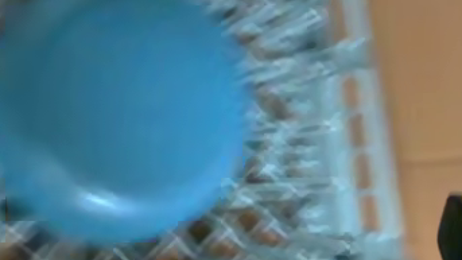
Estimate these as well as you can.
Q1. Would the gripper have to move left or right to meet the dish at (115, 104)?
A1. left

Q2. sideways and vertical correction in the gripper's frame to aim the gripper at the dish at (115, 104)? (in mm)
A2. 65mm left; 61mm down

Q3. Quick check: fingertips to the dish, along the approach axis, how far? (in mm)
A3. 170mm

